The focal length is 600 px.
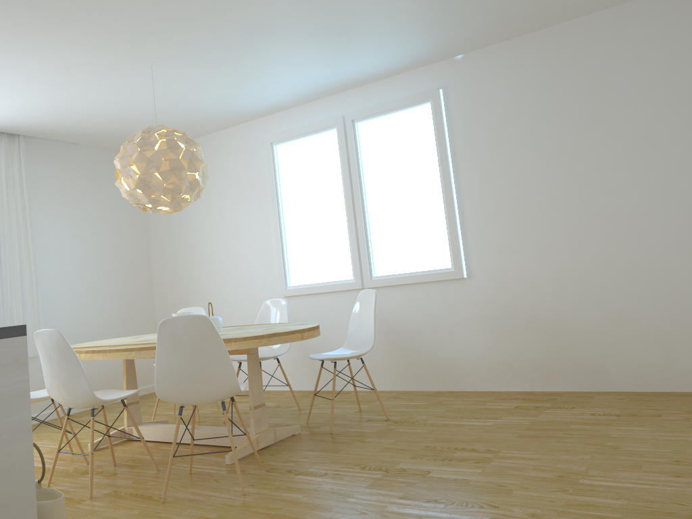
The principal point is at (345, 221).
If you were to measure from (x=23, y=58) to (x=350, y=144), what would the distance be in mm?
2631

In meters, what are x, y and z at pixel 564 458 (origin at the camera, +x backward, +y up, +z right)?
(-2.93, -1.16, 1.07)

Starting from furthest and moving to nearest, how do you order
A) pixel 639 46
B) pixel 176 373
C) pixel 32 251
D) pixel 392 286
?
pixel 32 251 > pixel 392 286 > pixel 639 46 > pixel 176 373

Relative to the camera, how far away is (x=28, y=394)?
212 centimetres

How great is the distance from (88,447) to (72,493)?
0.98 metres

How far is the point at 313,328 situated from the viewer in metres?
3.64

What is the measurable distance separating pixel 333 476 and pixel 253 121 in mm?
3929

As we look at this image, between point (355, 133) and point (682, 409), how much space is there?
3271mm

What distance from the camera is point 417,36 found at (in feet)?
14.5

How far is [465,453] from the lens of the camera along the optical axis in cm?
319

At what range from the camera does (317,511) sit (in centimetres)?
260

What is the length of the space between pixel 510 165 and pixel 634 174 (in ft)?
2.89

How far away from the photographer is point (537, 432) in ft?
11.2

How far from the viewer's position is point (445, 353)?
4904mm

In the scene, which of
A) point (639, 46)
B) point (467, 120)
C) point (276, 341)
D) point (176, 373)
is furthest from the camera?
point (467, 120)

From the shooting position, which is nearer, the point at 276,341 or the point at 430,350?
the point at 276,341

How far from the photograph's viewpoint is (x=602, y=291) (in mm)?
4266

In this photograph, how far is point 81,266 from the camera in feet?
20.1

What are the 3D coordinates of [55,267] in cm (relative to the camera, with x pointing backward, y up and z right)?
(-590, -45, -286)

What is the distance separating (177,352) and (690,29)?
384 cm

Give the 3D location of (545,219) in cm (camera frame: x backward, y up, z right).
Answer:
(-450, 1, 150)

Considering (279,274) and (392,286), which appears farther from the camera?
(279,274)
